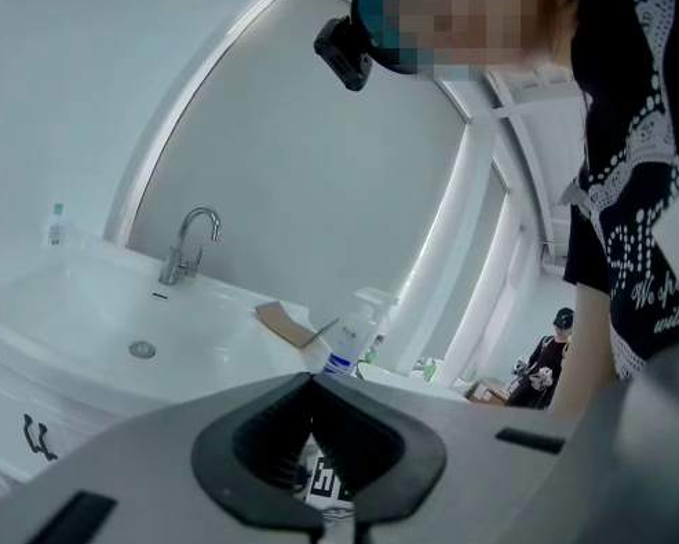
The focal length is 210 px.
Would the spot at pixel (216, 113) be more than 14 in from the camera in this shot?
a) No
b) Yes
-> b
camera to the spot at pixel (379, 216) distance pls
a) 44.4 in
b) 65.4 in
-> a
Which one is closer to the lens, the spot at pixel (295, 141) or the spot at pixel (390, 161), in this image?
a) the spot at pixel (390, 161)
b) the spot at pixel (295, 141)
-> b
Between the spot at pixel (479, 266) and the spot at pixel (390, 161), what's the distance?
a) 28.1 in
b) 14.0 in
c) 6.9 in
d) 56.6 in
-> d
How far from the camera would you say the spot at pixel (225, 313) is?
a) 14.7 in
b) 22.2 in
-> b
